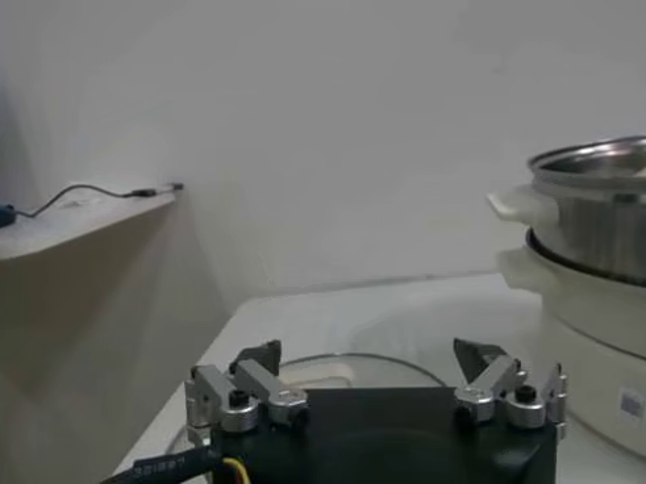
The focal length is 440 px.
Let me know the depth of the spot at pixel x=612, y=447.
12.9 inches
please estimate depth for the spot at pixel x=92, y=332
34.5 inches
Camera distance of the spot at pixel x=597, y=183?
11.3 inches
what is distance of the spot at pixel x=66, y=408 to the camera
36.9 inches
Is the spot at pixel x=62, y=337 at a shallower depth than the spot at pixel x=397, y=147? Yes or no?
no
Find the real distance, not the image one, between the spot at pixel x=612, y=447 and the spot at pixel x=309, y=92.
23.7 inches
Q: distance between the spot at pixel x=66, y=408 and the spot at pixel x=62, y=337?
6.8 inches
